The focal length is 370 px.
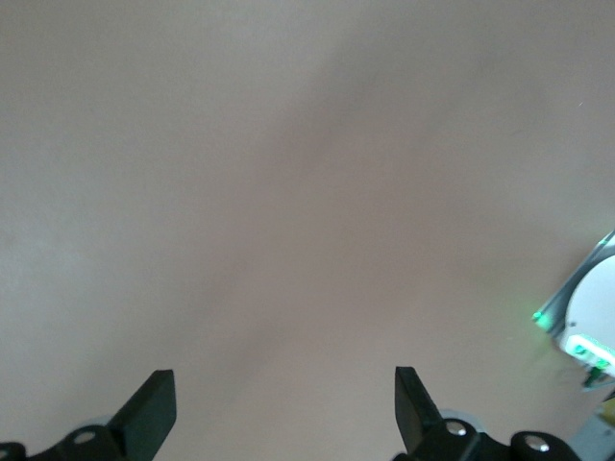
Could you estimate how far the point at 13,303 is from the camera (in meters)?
0.324

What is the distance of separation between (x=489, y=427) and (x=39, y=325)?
589 millimetres

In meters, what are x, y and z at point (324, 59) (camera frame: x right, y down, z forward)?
(0.012, -0.159, 0.334)

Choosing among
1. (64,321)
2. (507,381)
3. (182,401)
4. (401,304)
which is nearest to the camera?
(64,321)

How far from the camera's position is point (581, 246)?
19.26 inches

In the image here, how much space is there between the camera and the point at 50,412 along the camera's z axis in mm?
361

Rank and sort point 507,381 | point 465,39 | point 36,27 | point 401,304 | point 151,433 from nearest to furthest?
1. point 151,433
2. point 36,27
3. point 465,39
4. point 401,304
5. point 507,381

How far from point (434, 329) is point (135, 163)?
0.383 metres

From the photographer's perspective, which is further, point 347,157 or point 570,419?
point 570,419

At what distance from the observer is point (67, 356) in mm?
350

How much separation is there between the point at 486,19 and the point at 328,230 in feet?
0.853

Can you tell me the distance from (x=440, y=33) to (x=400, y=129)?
9.6 cm

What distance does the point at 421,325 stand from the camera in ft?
1.491

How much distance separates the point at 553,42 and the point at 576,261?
279 millimetres

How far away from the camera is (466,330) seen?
47.7cm

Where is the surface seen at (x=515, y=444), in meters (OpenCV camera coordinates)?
(0.054, 0.055, 0.097)

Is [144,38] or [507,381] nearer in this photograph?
[144,38]

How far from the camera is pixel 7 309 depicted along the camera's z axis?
0.324 meters

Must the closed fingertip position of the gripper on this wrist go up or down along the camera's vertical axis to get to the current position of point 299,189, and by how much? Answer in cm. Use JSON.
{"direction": "up", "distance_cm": 10.6}

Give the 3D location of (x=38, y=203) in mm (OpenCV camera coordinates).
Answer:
(-226, -26, 307)

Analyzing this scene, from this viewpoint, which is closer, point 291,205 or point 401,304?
point 291,205

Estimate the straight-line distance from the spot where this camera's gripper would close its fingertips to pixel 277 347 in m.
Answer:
0.253

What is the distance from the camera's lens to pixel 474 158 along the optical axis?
15.99 inches

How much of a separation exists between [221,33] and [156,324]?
273 mm

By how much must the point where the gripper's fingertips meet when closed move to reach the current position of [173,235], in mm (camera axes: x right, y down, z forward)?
(-117, -61, 180)

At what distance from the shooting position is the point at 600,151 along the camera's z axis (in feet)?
1.476

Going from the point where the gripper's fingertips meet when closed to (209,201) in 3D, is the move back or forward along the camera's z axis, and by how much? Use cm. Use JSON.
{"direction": "forward", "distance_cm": 18.0}
